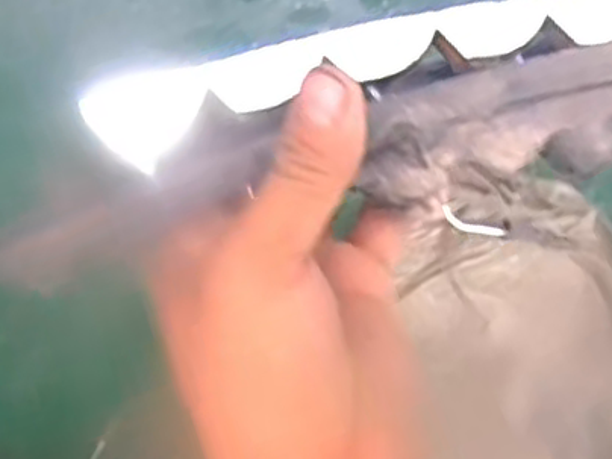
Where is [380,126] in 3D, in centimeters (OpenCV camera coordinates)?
(2.2, -3.0, 27.8)

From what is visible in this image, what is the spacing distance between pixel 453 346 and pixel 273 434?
57.8 cm

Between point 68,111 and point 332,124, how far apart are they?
93.3 centimetres

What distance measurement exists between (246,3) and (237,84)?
1.067 metres

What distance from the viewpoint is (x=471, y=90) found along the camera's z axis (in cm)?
28.3

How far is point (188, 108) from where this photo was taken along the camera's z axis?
0.922 feet

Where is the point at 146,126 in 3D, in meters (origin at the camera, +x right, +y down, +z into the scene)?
(-0.048, -0.031, 0.280)

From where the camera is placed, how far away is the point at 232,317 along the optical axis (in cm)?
24.9

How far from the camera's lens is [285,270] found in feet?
0.819

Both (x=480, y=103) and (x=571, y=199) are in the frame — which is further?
(x=571, y=199)

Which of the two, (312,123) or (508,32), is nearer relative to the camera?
(312,123)

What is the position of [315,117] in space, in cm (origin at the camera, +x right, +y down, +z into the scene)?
(0.3, -3.0, 25.7)

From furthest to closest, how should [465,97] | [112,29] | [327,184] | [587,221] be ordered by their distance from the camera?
[112,29] → [587,221] → [465,97] → [327,184]

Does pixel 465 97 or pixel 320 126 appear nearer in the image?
pixel 320 126

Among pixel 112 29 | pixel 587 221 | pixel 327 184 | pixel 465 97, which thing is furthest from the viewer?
pixel 112 29

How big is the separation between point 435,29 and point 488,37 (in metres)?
0.017

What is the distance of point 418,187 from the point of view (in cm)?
29.1

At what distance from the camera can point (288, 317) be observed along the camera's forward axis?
0.248 metres

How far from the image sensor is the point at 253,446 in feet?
0.815

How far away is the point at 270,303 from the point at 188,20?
42.50 inches

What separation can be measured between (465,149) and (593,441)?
1.754 feet

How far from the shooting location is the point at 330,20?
130.0 centimetres

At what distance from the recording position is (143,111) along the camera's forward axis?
28.0 cm
